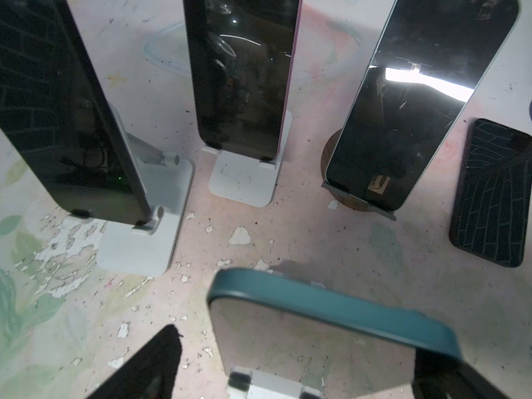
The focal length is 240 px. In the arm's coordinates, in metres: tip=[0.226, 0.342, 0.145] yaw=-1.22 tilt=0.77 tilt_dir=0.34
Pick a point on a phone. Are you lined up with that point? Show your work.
Phone: pixel (490, 215)
Spot straight below the gripper: (284, 301)
Gap right in the image ≈ 0.215 m
Gap up in the image ≈ 0.081 m
Image right, in the arm's axes = (cos(yaw), sin(yaw)) = (cos(-1.22), sin(-1.22)) = (0.344, -0.939)
Image up, in the arm's axes = (-sin(yaw), cos(yaw)) = (0.939, 0.344)
Move = gap right × image right + gap up × image up = 0.215 × (0.344, -0.939) + 0.081 × (0.939, 0.344) = (0.150, -0.174) m
New position = tip + move = (0.226, 0.342) + (0.150, -0.174) = (0.376, 0.168) m
Length of the move = √(0.150² + (-0.174)²) = 0.230 m
Lined up (within 0.02 m)? 0.230 ≥ 0.02, so no
